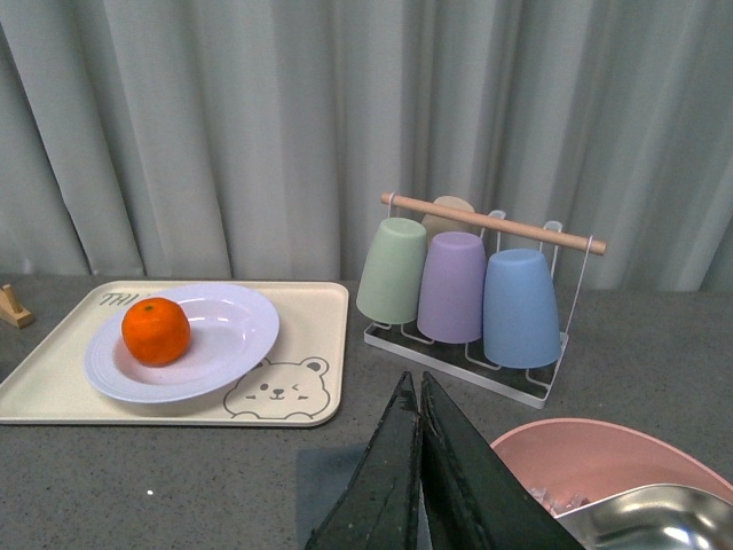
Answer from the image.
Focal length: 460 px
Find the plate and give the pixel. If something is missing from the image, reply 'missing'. (228, 344)
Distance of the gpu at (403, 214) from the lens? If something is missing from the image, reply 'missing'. missing
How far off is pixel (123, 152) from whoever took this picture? 64.6 centimeters
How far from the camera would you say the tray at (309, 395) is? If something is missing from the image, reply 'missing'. 50.8 centimeters
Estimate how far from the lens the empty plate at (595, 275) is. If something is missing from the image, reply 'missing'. missing
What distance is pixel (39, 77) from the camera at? 56.0 centimeters
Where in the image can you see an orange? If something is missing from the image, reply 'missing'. (157, 331)
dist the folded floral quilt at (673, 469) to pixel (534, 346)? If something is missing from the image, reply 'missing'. missing
